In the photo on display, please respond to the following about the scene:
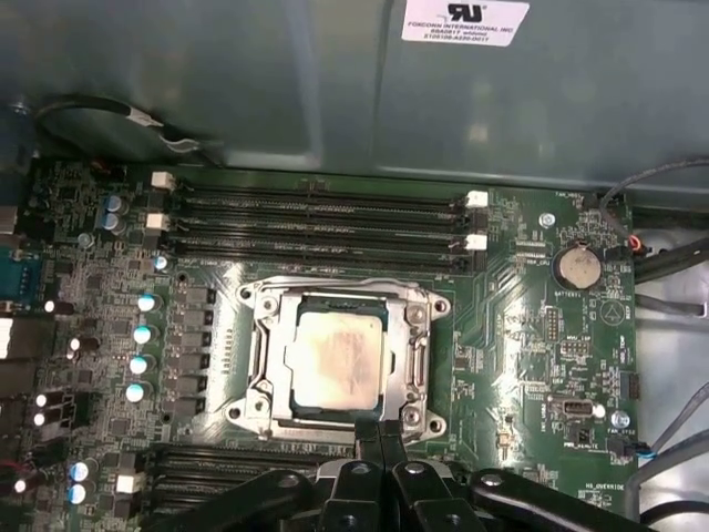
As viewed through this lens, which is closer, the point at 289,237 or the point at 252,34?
the point at 252,34

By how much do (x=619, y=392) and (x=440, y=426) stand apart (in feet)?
0.289

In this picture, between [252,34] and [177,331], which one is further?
[177,331]

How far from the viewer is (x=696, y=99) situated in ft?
0.455

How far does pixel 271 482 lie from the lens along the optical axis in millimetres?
104

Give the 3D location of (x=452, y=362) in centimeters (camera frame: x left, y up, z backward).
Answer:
(-4.8, -4.4, -20.9)

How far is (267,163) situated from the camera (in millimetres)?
219

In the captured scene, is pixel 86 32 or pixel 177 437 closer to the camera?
pixel 86 32

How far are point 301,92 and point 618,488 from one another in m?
0.221

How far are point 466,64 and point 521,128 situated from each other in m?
0.047

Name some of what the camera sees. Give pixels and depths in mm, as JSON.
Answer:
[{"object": "cpu", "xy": [334, 367], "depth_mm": 200}]

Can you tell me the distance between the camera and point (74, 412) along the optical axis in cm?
19.7

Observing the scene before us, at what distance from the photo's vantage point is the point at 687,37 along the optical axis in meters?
0.110

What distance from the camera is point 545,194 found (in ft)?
0.726

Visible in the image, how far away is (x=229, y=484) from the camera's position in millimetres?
197

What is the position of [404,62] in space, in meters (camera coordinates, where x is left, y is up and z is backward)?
(-0.016, 0.063, -0.132)

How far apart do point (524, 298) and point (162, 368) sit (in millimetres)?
177

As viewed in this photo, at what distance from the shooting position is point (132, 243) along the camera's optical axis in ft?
0.705
